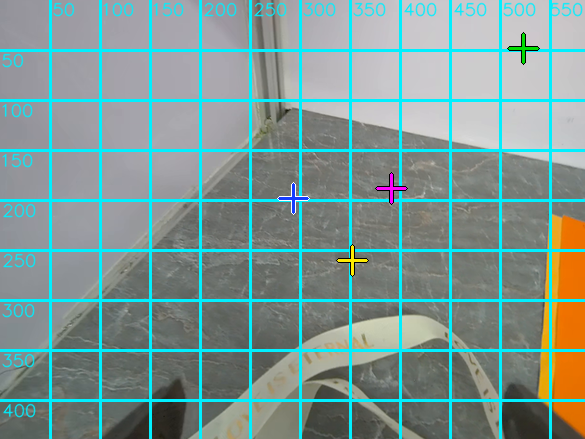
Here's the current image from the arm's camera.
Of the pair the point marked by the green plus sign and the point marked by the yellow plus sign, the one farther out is the point marked by the green plus sign.
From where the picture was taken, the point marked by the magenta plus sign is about 34.3 cm away.
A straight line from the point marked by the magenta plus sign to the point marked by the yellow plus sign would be 10.9 cm long.
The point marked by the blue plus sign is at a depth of 33.9 cm.
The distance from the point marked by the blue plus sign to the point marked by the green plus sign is 30.9 cm.
